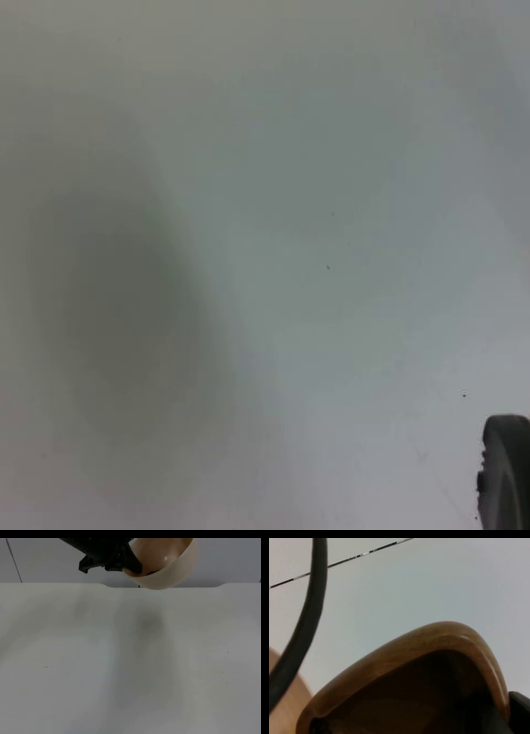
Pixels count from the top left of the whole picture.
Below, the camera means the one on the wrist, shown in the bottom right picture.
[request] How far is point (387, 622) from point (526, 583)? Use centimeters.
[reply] ~20 cm
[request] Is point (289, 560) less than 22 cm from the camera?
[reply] no
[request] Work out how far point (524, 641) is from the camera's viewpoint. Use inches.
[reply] ~15 in
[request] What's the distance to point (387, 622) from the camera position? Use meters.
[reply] ~0.40 m
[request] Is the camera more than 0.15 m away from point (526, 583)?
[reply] yes
